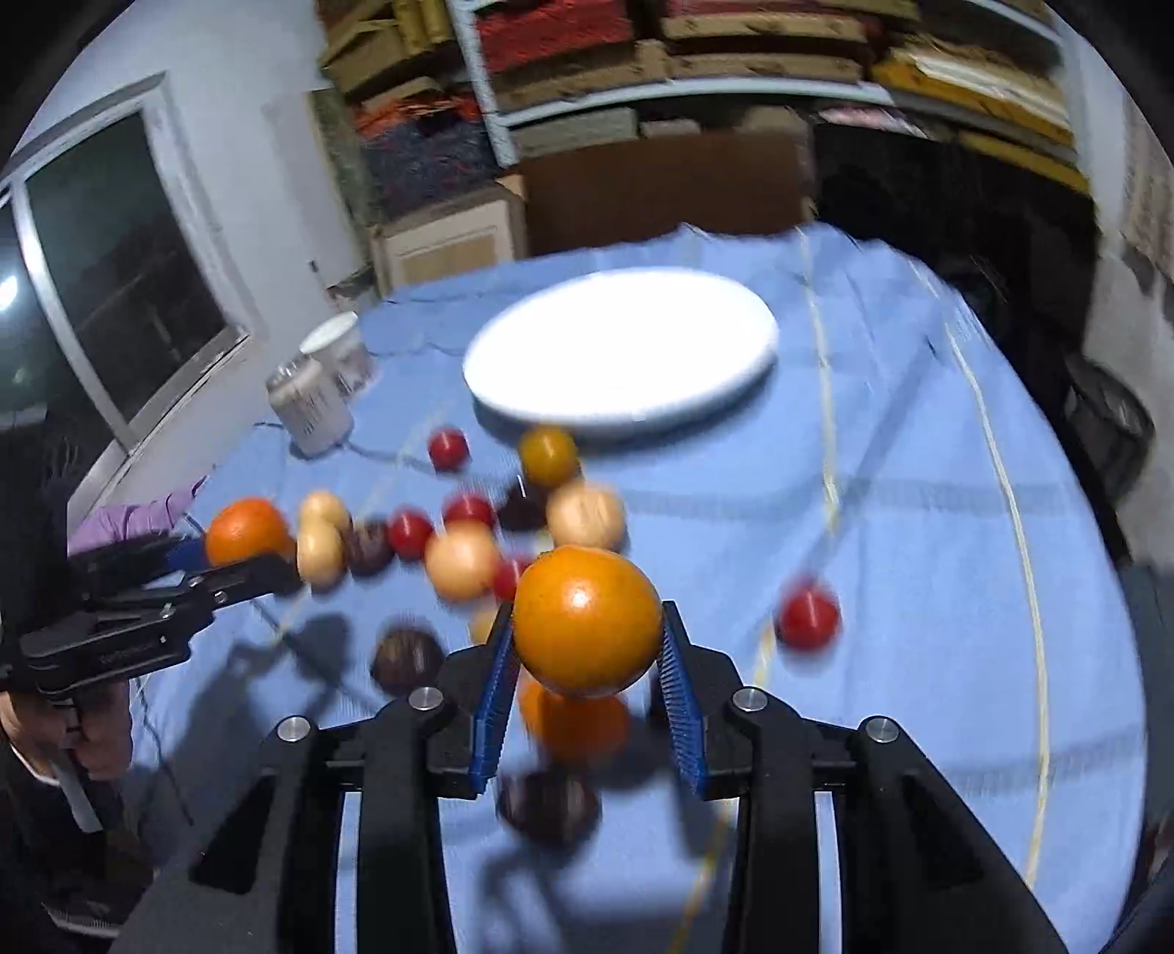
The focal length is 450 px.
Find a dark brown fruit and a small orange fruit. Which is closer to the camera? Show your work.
Dark brown fruit: at (552, 806), depth ≈ 14.0 cm
Small orange fruit: at (585, 607), depth ≈ 9.8 cm
Comparison: 9.8 < 14.0
Closer: small orange fruit
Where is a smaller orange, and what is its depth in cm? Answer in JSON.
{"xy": [572, 730], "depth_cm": 14.7}
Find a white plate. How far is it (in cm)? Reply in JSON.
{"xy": [621, 349], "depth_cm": 37.9}
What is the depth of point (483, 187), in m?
1.172
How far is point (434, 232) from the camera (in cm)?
127.2
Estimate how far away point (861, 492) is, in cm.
22.7
